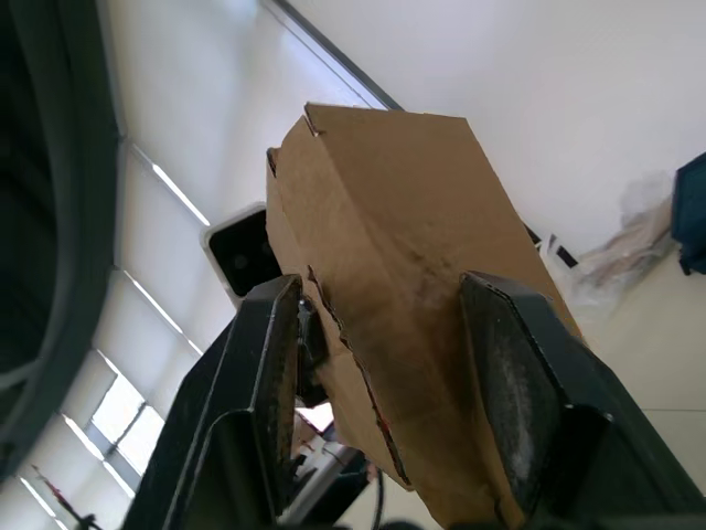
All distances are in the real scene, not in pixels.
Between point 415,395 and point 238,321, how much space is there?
40 mm

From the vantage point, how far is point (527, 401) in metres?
0.067

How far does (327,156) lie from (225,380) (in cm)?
5.7

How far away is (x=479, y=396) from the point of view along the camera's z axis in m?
0.086

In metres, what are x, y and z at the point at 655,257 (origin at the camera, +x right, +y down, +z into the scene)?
(0.402, -0.009, 0.566)

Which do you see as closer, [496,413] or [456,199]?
[496,413]

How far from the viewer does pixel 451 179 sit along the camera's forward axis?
0.120 meters

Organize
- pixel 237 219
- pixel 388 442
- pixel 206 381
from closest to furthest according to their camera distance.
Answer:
pixel 206 381
pixel 388 442
pixel 237 219

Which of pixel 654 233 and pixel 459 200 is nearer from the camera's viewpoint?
pixel 459 200

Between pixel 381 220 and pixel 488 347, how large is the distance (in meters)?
0.036

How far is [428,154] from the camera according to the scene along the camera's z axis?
0.120m

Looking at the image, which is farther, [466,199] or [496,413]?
[466,199]

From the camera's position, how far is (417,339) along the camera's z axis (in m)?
0.089

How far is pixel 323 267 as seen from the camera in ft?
0.350

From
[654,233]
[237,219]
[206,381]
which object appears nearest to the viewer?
[206,381]

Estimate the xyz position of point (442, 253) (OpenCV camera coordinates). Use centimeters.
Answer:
(2.1, -0.3, 10.3)

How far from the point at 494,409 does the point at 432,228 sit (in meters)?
0.045

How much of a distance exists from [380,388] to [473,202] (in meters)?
0.059

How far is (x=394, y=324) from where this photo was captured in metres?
0.092

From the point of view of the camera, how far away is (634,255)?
22.92 inches

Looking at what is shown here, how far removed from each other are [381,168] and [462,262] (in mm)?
30

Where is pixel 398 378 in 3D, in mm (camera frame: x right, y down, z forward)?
(10, 24, 90)

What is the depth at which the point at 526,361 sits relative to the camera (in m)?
0.067
